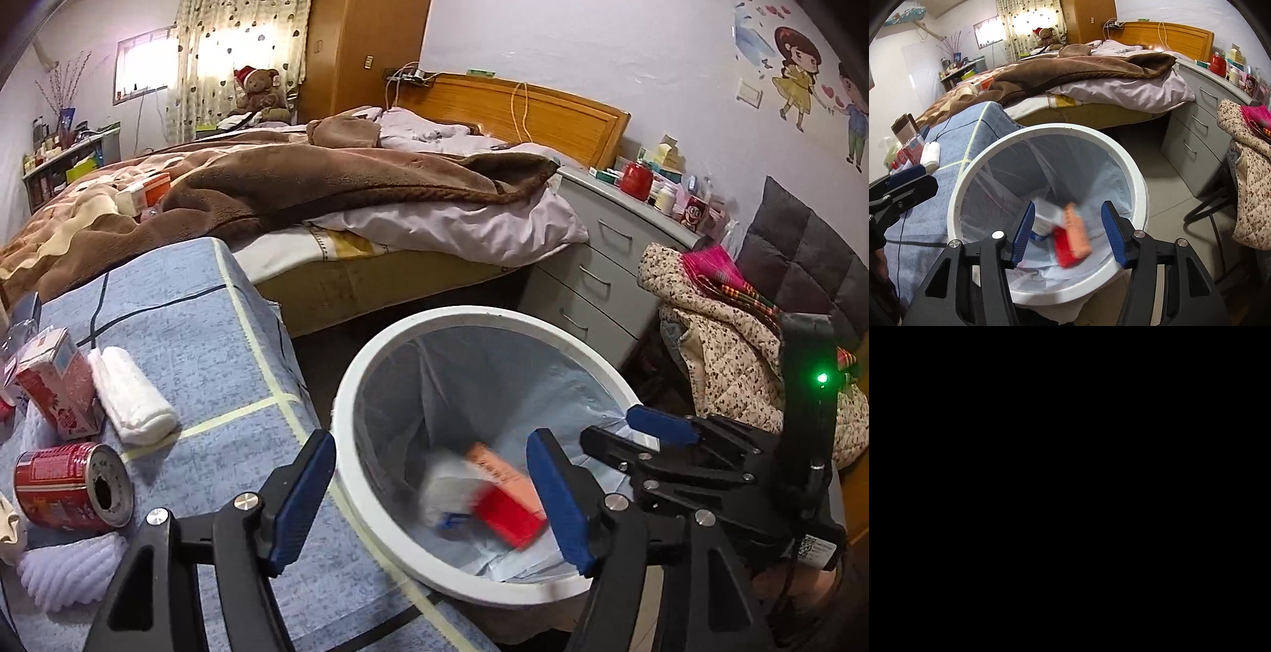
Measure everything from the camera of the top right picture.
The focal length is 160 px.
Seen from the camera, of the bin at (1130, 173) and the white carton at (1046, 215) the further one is the white carton.
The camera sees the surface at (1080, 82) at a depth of twenty-one inches.
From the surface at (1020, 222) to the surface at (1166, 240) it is twenty-six inches.
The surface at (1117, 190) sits seven inches from the camera.
